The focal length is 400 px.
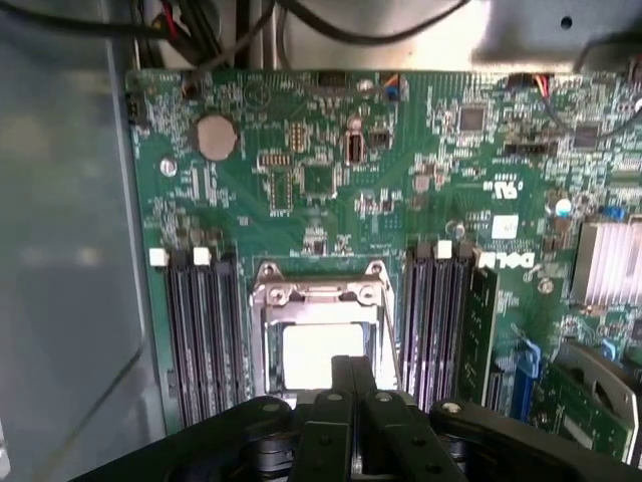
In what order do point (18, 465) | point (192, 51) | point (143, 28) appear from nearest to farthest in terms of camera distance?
point (18, 465)
point (143, 28)
point (192, 51)

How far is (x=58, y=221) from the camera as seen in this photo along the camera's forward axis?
0.138m

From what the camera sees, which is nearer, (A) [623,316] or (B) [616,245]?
(B) [616,245]

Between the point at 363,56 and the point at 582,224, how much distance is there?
143 mm

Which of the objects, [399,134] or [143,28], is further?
[399,134]

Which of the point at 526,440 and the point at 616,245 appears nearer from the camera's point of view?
the point at 526,440

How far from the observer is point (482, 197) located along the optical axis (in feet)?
0.658

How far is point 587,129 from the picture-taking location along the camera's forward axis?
193mm

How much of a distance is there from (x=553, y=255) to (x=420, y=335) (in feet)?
0.271

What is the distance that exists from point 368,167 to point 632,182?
0.137 meters

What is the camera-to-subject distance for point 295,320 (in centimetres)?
20.6

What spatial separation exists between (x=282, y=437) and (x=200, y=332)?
0.419 ft

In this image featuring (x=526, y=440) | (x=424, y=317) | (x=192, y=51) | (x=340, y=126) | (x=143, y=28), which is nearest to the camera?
(x=526, y=440)

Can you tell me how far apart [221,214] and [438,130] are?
0.115 m

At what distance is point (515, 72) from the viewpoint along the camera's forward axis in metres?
0.198

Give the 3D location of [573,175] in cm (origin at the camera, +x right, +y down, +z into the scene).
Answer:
(12.9, -3.6, 19.9)

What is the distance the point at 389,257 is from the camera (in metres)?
0.207

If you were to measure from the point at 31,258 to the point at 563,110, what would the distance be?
23.1cm

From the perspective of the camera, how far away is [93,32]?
0.126m

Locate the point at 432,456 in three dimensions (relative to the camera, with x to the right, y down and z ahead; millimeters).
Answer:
(22, 41, 77)

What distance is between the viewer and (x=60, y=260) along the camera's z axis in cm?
13.9

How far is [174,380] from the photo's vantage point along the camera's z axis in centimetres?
21.9

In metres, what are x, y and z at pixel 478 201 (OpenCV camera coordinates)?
(0.081, -0.023, 0.201)
